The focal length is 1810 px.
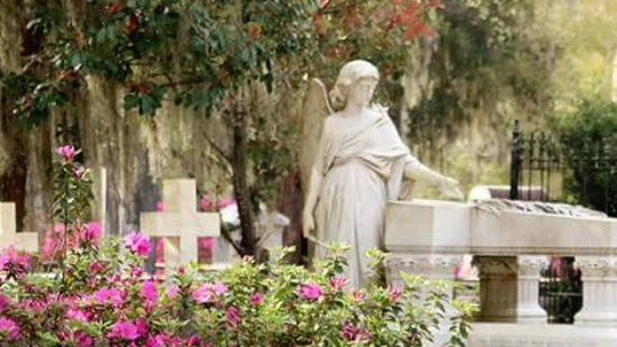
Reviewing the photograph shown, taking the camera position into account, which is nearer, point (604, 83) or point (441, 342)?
point (441, 342)

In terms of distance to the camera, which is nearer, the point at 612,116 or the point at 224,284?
the point at 224,284

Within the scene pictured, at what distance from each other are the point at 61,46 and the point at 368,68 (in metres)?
2.22

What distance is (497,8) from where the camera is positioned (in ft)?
75.1

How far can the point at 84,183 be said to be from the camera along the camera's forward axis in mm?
7517

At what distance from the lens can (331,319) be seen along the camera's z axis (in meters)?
7.18

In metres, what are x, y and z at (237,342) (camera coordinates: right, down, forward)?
(-0.27, 0.65, 6.98)

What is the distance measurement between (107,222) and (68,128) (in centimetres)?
421

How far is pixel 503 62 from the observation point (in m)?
22.7

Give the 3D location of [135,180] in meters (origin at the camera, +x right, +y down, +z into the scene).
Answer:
(-1.37, 0.06, 14.28)

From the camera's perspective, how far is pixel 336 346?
7075 mm

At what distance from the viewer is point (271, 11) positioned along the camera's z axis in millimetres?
13222

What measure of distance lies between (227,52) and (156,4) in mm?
669

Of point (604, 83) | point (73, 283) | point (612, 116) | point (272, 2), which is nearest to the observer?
point (73, 283)

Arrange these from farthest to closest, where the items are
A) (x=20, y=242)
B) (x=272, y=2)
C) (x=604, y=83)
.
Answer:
1. (x=604, y=83)
2. (x=272, y=2)
3. (x=20, y=242)

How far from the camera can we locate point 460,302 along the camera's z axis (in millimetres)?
7579

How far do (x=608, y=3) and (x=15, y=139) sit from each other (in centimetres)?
3615

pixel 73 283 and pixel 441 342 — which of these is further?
pixel 441 342

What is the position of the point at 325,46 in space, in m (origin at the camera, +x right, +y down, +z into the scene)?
(0.16, -1.15, 16.32)

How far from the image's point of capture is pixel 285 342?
7128mm

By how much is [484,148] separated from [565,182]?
4933 millimetres

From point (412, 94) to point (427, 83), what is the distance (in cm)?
23

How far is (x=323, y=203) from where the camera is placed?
37.4 feet
